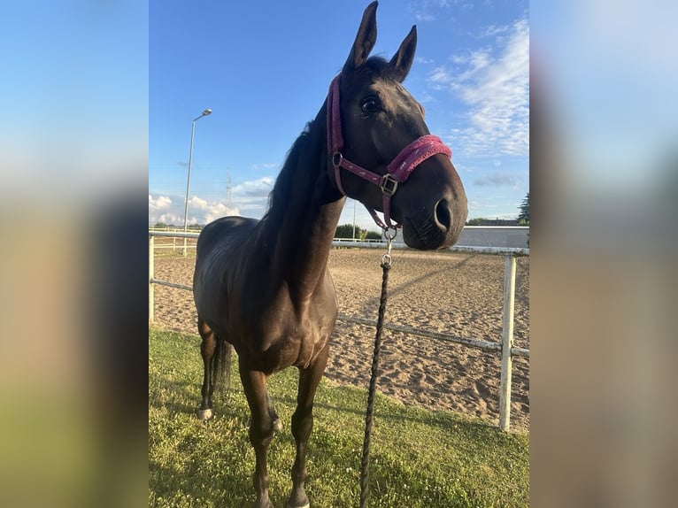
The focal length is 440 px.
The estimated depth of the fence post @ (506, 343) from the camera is 10.5 feet.
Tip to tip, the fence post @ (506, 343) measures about 4.2 feet.
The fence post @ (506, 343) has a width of 0.2 feet.
